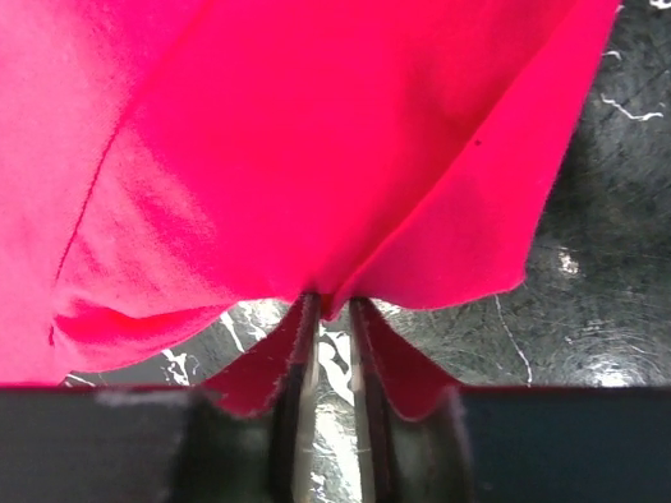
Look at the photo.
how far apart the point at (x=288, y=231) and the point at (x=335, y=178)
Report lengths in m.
I get 0.019 m.
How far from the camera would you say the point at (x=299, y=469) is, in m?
0.084 m.
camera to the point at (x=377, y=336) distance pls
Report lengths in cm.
Maybe 10.6 cm.
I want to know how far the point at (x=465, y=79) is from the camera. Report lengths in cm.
It's about 10.9 cm away.
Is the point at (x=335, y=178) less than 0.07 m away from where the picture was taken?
No.
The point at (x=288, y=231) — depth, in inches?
Around 5.0 in.
